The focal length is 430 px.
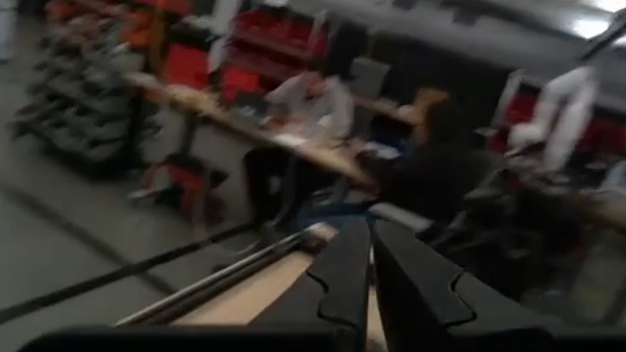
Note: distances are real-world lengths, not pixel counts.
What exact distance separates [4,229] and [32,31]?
4301 mm

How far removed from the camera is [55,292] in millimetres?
1852

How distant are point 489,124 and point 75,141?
4069mm

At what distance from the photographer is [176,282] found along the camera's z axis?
219.9 cm

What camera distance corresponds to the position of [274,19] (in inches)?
214.76

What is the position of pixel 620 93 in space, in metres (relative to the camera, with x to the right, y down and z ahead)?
(3.232, -0.866, 4.333)

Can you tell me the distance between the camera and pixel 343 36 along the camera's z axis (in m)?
5.257

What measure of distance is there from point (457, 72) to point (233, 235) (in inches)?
131.53

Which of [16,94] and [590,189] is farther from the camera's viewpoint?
[16,94]

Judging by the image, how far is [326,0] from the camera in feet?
17.277

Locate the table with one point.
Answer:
(326, 156)

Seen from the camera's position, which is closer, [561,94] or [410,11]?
[561,94]

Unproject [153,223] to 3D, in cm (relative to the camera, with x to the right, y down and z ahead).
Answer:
(-98.8, 29.7, 271.9)

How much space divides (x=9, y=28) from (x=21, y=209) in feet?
11.555

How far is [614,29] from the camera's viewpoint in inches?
150.84

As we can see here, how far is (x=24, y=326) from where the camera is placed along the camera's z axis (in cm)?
162.6

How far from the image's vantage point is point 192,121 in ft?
10.156

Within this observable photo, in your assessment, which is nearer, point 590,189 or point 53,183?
point 590,189
